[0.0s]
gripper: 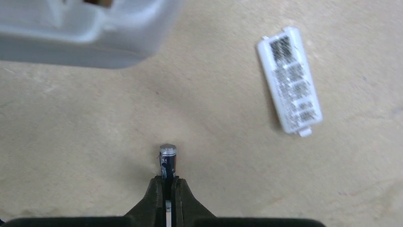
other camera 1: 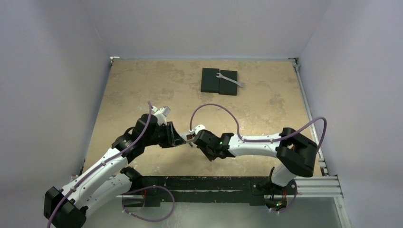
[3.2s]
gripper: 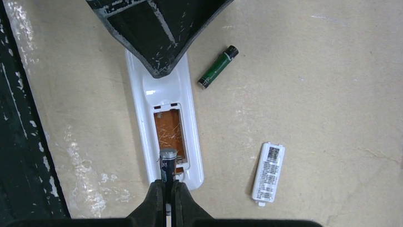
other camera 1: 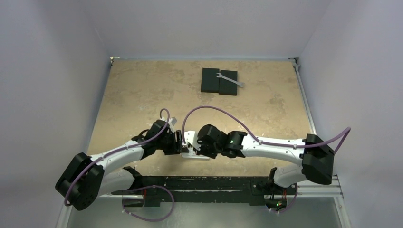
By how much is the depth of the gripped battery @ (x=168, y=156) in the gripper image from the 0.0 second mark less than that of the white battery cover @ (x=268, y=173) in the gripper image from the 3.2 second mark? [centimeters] 9.4
